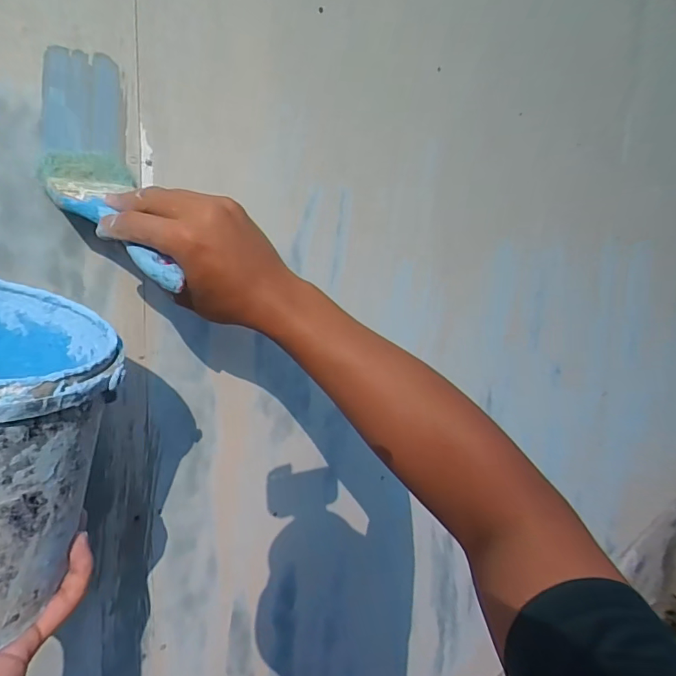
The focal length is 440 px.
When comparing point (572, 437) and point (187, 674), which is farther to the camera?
point (572, 437)

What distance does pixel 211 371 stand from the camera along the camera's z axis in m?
0.489

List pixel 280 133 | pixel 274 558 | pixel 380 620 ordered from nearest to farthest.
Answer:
pixel 280 133, pixel 274 558, pixel 380 620

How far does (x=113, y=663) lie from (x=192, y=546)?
130 mm

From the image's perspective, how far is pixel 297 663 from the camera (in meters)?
0.623

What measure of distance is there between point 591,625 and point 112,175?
0.479 metres

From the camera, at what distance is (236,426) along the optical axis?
51.9 cm

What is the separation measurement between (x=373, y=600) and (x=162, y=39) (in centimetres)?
79.7

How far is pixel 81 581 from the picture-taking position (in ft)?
0.918

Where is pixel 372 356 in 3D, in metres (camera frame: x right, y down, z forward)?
(0.026, 0.014, 0.334)

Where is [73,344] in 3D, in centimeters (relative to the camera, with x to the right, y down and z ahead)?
(-18.0, 0.4, 30.1)

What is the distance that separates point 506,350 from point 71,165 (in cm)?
96.3

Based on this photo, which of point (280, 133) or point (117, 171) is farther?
point (280, 133)

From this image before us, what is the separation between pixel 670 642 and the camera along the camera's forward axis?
233 mm

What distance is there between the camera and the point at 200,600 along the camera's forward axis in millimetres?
511

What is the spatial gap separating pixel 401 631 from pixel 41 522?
28.28 inches

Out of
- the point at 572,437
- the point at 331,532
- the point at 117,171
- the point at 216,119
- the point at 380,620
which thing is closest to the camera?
the point at 117,171

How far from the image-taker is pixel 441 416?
330mm

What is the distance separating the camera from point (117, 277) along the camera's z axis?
0.416 meters

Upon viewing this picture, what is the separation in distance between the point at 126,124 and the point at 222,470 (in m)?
0.372

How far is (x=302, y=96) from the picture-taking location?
51.4 centimetres

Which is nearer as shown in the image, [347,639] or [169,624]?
[169,624]

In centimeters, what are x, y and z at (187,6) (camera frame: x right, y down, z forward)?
(-14.6, -32.2, 42.8)
